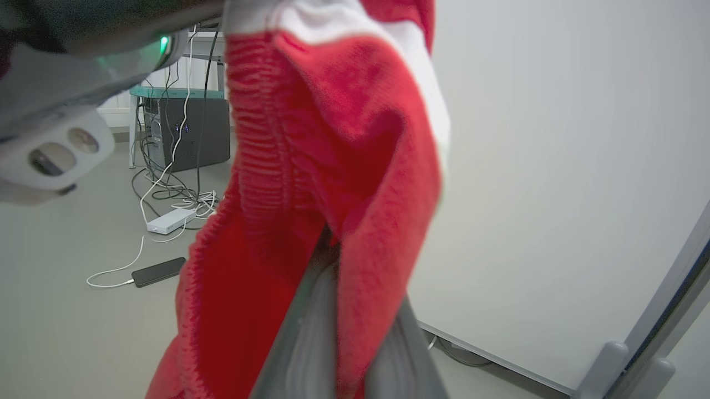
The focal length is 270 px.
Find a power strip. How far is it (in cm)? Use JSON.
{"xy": [163, 225], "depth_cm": 110.6}
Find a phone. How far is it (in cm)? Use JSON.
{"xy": [146, 276], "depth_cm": 86.2}
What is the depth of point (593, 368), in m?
0.549
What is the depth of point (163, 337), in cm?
67.1
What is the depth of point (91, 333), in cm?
65.3
